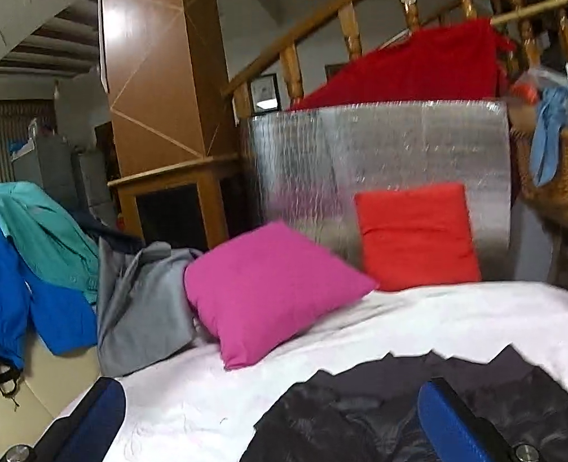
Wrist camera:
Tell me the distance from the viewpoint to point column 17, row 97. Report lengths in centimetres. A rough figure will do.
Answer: It's about 330 centimetres away.
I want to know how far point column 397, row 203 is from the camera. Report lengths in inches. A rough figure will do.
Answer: Point column 397, row 203 sits about 47 inches away.
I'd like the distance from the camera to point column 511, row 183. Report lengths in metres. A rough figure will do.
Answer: Looks like 1.10 metres.
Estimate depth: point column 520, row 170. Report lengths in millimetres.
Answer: Estimated at 952 millimetres.
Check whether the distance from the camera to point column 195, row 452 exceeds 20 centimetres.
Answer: Yes
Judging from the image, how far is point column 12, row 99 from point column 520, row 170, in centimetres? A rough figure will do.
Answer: They're about 507 centimetres apart.
